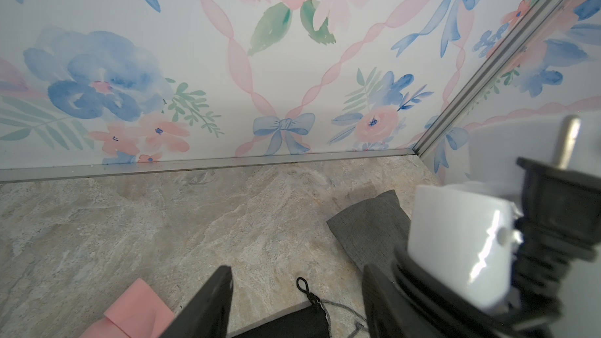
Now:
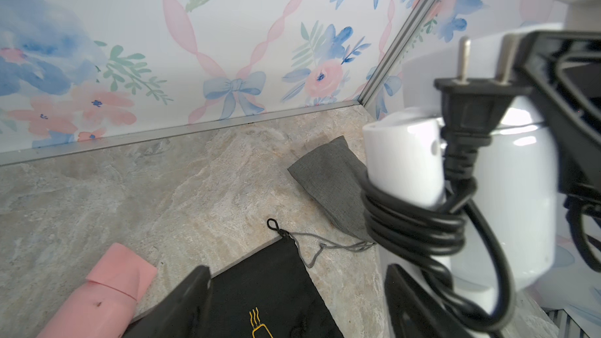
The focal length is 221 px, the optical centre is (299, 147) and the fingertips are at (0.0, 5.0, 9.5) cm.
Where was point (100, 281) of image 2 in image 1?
[115, 322]
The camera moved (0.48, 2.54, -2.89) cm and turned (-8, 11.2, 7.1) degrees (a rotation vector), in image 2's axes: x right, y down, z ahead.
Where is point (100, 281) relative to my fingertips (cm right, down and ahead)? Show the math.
In image 1: (115, 322)
Lens distortion: small
Corrected for the turn = (115, 322) rotated by (8, -11.2, -7.1) degrees = (80, 328)
Parallax in y = 328 − 281 = 47 px
Pixels from centre = 328 − 147 = 181 px
Depth = (focal length × move down − pixels from centre × move ahead) ÷ parallax = (221 × 2.54 − 181 × (-2.89)) ÷ 47 = (561.34 − (-523.09)) ÷ 47 = 1084.43 ÷ 47 = 23.1 cm
Right of the camera ≈ -21.0 cm
Down from the camera ≈ 13.2 cm
From the fingertips = (right, down, depth) − fingertips = (-21.0, 13.2, 23.1) − (0.0, 5.0, 9.5) = (-21.0, 8.2, 13.6) cm
Between the fingers? no
